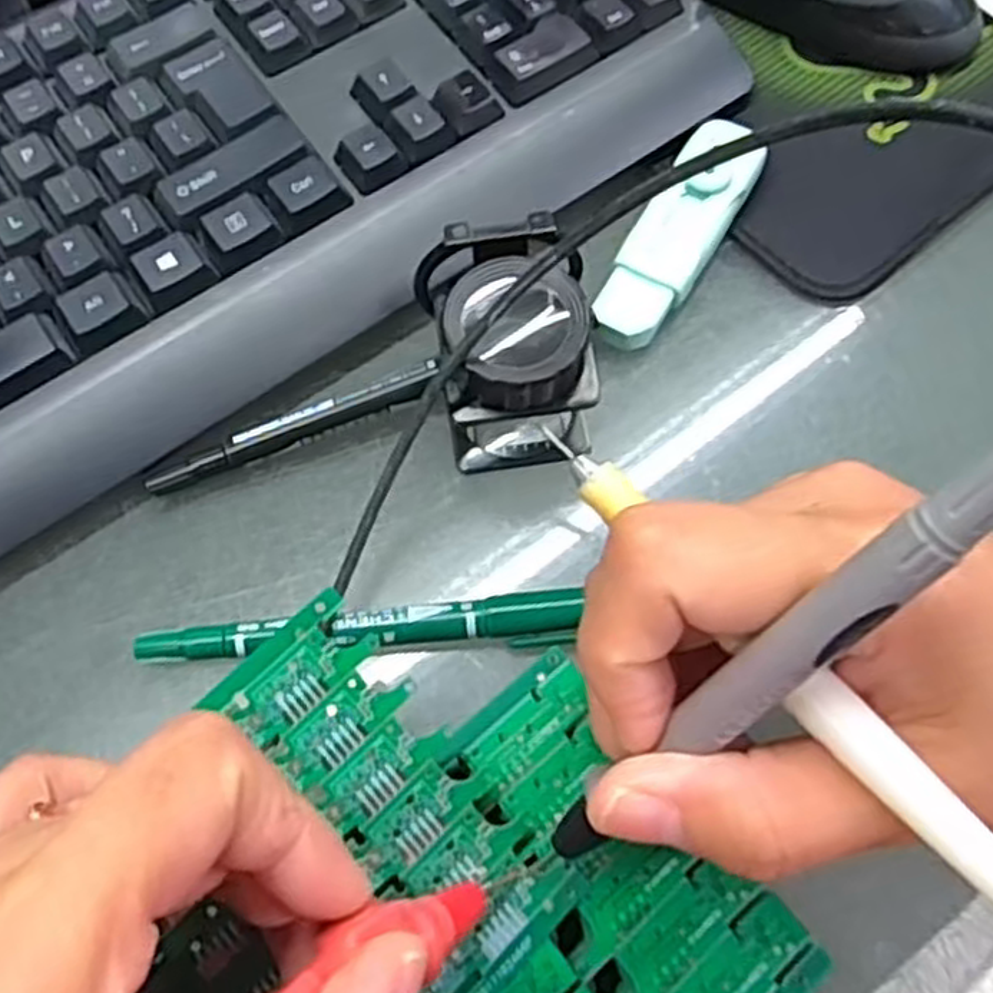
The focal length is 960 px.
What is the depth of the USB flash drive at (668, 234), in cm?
30.8
